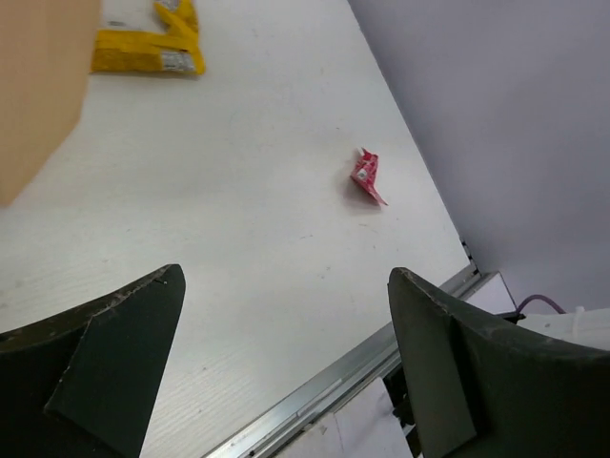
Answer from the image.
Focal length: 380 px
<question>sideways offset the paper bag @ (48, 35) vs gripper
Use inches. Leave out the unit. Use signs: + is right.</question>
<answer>-5.5</answer>
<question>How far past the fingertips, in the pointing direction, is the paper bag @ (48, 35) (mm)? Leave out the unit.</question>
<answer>139</answer>
